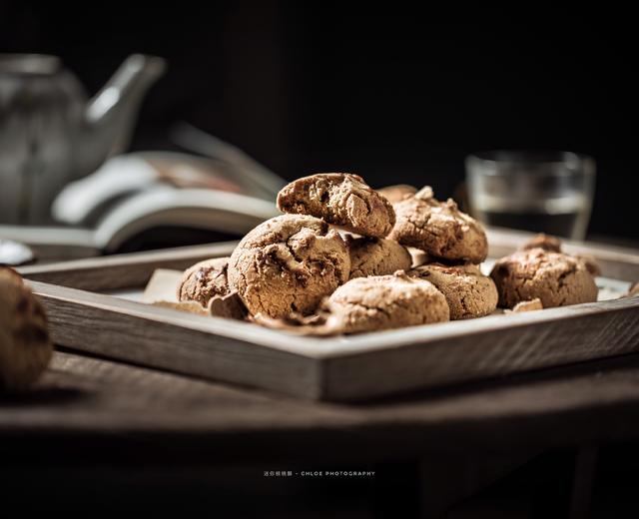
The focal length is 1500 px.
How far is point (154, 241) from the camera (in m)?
0.821
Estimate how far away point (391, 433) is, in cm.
50.4
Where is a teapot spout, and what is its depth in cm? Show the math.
Pixel: (121, 103)
Opposite edges: (98, 163), (147, 56)
Size in pixels = sqrt((147 - 98)**2 + (163 - 56)**2) = 118 px
Physical size ~ 7.5 cm
Depth = focal length * physical size / size in pixels = 1500 * 7.5 / 118 = 95.3 cm
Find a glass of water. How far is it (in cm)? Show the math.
Pixel: (532, 191)
Opposite edges: (466, 181), (592, 198)
Size in pixels = sqrt((592 - 466)**2 + (198 - 181)**2) = 127 px
Physical size ~ 7.2 cm
Depth = focal length * physical size / size in pixels = 1500 * 7.2 / 127 = 85.0 cm
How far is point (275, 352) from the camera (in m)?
0.523
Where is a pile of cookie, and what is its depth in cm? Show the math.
Pixel: (375, 262)
Opposite edges: (193, 265), (585, 265)
Size in pixels = 585 - 193 = 392 px
Physical size ~ 15.6 cm
Depth = focal length * physical size / size in pixels = 1500 * 15.6 / 392 = 59.7 cm
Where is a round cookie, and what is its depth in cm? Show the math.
Pixel: (384, 303)
Opposite edges: (322, 307), (445, 299)
Size in pixels = sqrt((445 - 322)**2 + (307 - 299)**2) = 123 px
Physical size ~ 4.5 cm
Depth = focal length * physical size / size in pixels = 1500 * 4.5 / 123 = 54.9 cm
